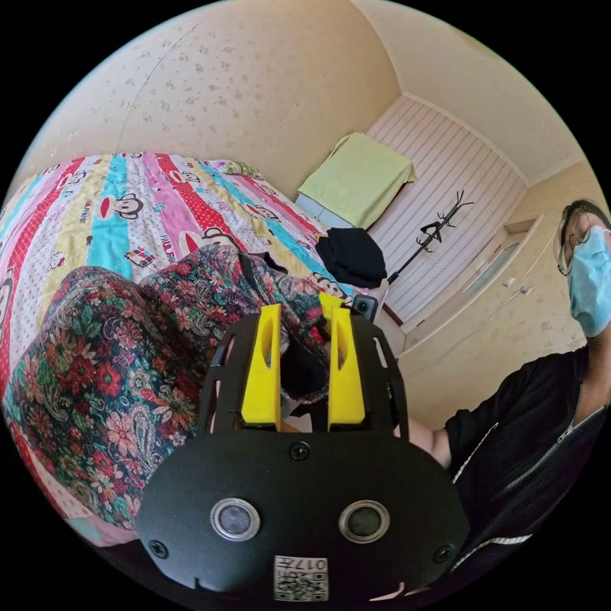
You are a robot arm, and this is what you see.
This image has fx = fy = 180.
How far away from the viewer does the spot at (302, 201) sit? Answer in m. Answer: 2.19 meters
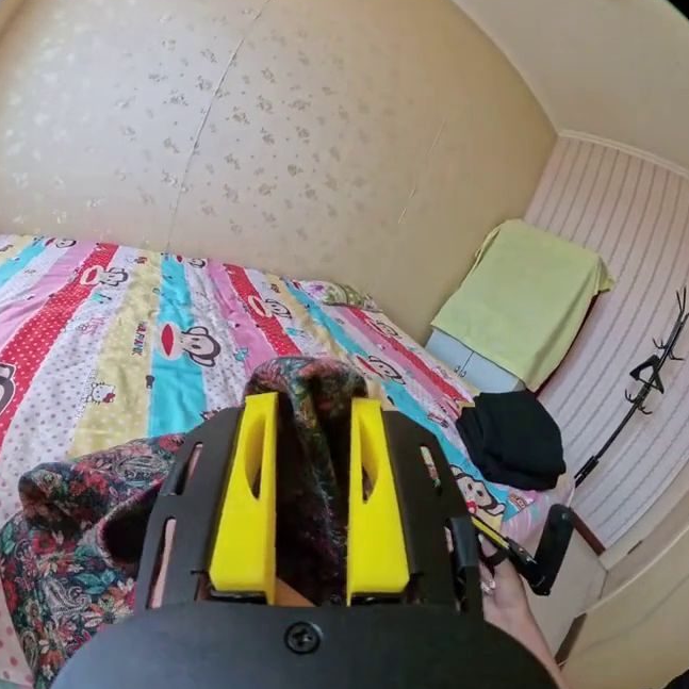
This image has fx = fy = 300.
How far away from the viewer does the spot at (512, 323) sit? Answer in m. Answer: 2.18 meters
